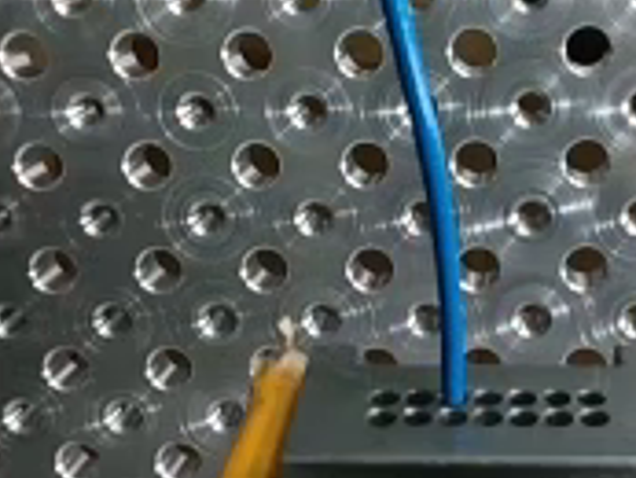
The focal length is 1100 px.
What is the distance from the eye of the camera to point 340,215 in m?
0.20

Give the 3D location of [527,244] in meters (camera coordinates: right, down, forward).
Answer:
(0.038, 0.001, 0.200)

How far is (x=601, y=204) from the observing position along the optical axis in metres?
0.20

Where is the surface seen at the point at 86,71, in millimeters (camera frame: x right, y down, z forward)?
(-41, -30, 206)

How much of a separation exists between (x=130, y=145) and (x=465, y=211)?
6.2 cm

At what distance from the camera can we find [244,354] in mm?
216

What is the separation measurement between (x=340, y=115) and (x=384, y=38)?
16 mm

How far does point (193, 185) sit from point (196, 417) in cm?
4.7

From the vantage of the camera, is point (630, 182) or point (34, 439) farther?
point (34, 439)

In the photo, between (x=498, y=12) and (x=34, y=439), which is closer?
(x=498, y=12)

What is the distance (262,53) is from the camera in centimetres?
20.7

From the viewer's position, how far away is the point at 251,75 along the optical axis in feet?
0.66

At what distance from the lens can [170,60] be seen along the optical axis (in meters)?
0.20

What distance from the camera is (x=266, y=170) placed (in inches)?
8.37

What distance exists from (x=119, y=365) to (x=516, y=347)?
7.7cm

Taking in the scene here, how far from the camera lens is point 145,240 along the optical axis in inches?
8.38

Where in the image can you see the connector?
(487, 443)
